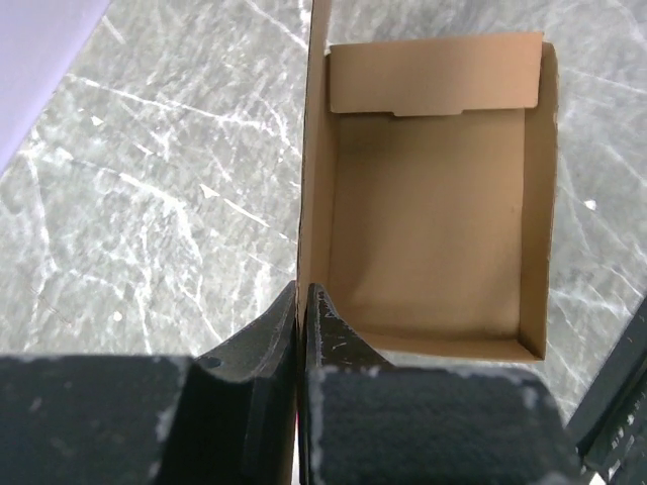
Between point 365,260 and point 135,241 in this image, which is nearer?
point 365,260

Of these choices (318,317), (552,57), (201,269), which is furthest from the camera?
(201,269)

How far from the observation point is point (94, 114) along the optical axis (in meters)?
0.506

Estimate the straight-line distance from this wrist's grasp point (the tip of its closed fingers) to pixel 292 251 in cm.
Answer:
26.7

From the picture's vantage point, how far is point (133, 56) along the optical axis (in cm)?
50.6

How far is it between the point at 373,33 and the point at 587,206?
281 mm

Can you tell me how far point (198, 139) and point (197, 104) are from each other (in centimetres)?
4.6

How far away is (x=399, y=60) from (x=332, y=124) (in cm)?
8.1

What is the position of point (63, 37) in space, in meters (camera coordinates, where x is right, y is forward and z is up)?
(-0.344, 0.520, 0.276)

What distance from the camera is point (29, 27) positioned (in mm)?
484

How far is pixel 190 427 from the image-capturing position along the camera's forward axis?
0.144 feet

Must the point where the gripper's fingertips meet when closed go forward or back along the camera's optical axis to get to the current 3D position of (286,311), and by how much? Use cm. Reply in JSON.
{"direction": "back", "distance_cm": 3.4}

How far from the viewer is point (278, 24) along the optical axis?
46.3 cm

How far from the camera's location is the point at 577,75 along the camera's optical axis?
0.376 m

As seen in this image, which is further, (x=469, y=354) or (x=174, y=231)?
(x=174, y=231)

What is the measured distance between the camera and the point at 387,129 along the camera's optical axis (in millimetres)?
392

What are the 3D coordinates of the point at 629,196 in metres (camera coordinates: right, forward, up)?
(0.275, 0.350, 0.043)

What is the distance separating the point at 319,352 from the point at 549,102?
0.342 metres

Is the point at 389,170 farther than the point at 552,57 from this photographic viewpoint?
Yes

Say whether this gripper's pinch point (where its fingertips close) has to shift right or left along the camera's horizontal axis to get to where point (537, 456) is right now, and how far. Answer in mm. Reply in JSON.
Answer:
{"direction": "right", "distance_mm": 22}

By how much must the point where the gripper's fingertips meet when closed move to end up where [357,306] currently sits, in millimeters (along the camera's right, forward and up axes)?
(40, 237, -42)

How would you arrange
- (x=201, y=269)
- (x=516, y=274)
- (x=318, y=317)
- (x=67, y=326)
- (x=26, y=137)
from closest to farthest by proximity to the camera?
(x=318, y=317) → (x=516, y=274) → (x=201, y=269) → (x=67, y=326) → (x=26, y=137)

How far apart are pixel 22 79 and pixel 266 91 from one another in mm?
329

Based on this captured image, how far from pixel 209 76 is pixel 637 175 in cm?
45.8

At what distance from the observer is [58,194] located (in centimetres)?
49.9

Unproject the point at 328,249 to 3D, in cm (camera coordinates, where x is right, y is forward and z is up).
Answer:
(0.6, 37.8, -0.4)

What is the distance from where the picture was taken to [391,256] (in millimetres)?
384
